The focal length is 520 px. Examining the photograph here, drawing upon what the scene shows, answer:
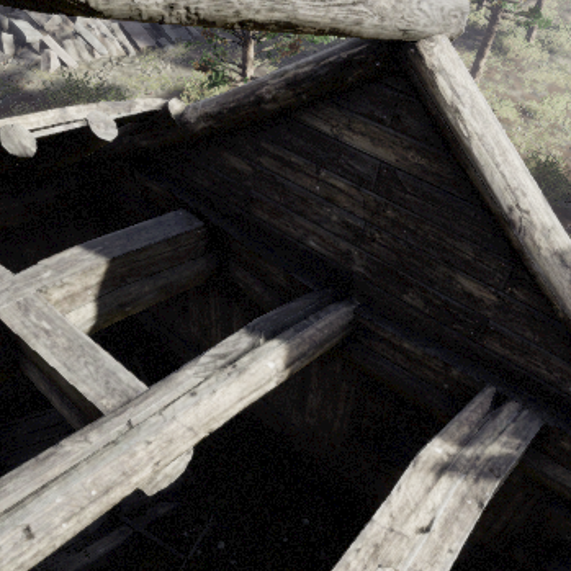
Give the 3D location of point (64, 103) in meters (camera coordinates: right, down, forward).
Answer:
(-5.67, -4.68, 15.59)

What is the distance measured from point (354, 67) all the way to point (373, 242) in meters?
1.55

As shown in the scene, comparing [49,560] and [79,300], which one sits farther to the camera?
[49,560]

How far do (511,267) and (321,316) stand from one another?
6.20 ft

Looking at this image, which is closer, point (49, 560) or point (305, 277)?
point (305, 277)

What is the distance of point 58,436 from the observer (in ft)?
27.2

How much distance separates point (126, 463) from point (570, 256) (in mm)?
3694

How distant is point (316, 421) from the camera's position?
724 centimetres

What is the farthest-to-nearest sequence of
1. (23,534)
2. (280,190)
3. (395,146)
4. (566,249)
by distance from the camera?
1. (280,190)
2. (395,146)
3. (566,249)
4. (23,534)

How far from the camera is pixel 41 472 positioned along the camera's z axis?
3.68m

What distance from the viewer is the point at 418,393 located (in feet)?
17.2

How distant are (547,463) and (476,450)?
3.66 feet

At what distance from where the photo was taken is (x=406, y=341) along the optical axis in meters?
5.11

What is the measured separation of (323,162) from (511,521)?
4.48 meters

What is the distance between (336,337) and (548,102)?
1724 cm

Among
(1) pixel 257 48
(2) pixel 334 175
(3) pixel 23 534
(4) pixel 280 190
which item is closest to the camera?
(3) pixel 23 534

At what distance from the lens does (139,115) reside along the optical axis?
20.3 feet

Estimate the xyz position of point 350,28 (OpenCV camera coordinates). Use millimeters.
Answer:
(460, -1644, 3589)

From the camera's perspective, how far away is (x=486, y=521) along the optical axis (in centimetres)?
583

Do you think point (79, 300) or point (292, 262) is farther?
point (292, 262)

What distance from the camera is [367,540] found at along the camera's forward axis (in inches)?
131

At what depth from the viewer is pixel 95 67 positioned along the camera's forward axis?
57.9ft

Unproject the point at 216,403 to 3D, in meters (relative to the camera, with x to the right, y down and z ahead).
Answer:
(-0.53, 0.98, 4.31)
